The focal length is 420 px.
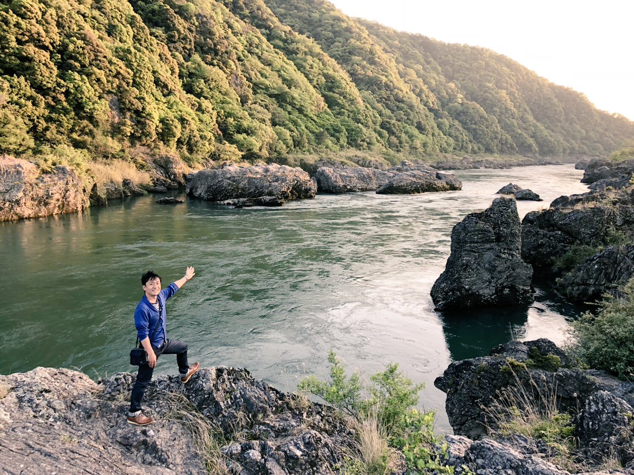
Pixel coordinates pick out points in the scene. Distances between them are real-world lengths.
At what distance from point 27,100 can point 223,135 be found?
20968 mm

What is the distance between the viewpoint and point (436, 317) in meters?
10.5

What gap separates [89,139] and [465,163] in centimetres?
6026

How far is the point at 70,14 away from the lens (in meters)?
36.5

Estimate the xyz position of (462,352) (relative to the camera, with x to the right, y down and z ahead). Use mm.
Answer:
(3046, 2399, 8766)

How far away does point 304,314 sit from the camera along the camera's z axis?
10500mm

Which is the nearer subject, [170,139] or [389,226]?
[389,226]

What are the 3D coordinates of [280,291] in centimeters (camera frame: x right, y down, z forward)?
(-106, 157, 1223)

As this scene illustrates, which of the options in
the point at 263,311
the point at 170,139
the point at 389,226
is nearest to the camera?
the point at 263,311

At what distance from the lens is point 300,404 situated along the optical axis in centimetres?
497

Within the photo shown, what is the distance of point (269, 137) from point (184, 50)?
50.3 ft

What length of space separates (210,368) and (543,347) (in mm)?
4820

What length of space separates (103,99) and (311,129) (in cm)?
3226

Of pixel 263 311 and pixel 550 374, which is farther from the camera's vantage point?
pixel 263 311

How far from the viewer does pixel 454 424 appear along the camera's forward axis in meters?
5.77

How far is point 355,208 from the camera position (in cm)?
2858

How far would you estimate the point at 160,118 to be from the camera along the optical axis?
137ft

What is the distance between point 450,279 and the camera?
36.2ft

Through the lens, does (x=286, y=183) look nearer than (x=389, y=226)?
No

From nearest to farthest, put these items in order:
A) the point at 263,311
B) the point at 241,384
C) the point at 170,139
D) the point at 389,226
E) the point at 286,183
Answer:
the point at 241,384, the point at 263,311, the point at 389,226, the point at 286,183, the point at 170,139

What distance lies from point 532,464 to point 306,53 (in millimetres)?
83961

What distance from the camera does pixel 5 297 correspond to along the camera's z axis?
11.2 meters

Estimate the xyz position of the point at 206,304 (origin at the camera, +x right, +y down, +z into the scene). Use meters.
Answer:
(-2.91, 1.76, 11.06)
